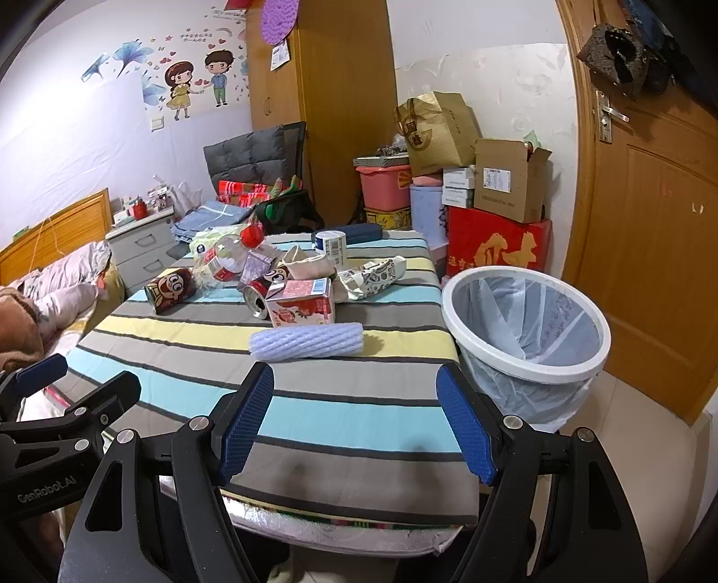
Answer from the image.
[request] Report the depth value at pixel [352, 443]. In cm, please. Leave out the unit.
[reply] 18.0
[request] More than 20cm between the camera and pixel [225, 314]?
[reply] yes
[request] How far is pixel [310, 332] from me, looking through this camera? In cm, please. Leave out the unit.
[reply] 25.5
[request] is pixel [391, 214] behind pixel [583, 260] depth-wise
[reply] yes
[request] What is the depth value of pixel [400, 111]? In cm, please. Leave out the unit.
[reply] 86.9
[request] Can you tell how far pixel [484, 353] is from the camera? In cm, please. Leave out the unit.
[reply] 24.0
